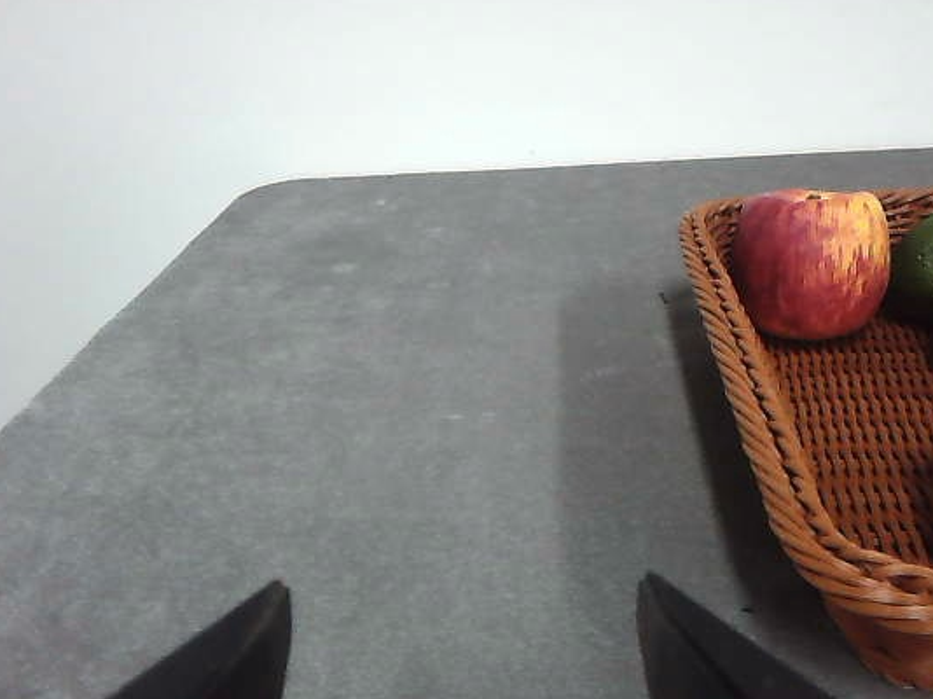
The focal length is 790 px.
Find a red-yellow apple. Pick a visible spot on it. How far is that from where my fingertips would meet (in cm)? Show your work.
Where the fingertips would meet: at (474, 600), depth ~ 12.3 cm
Red-yellow apple: at (809, 273), depth ~ 35.5 cm
Forward = object depth - fingertip depth = 35.5 - 12.3 = 23.2 cm
Right of the fingertips ~ 15.1 cm
Down from the fingertips ~ -9.1 cm
Straight-line distance = sqrt(forward**2 + right**2 + down**2) = sqrt(23.2**2 + 15.1**2 + (-9.1)**2) = 29.1 cm
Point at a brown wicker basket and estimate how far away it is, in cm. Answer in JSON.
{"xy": [841, 416], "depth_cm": 33.6}
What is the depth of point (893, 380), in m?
0.356
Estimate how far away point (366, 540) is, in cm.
30.9
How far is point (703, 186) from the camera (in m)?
0.634
